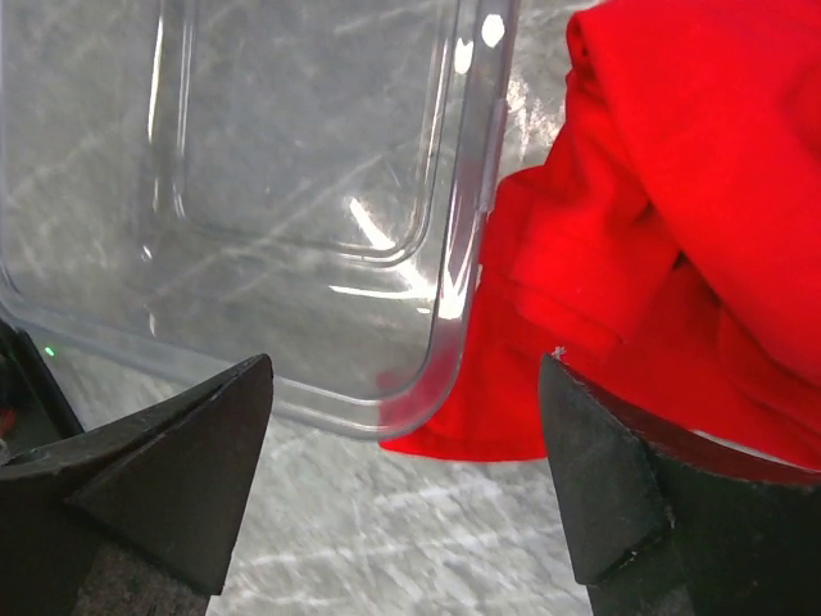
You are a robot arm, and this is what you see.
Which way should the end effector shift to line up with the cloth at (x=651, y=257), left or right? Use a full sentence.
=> To grasp the cloth at (x=651, y=257), the jaws have to slide right.
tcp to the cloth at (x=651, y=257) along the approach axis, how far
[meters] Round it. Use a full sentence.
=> Along the gripper's pointing direction, the cloth at (x=651, y=257) lies ahead of the fingertips by 0.04 meters.
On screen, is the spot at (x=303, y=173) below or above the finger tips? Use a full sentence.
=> In the image, the spot at (x=303, y=173) is above the finger tips.
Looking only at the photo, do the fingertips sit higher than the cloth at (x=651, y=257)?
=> No.
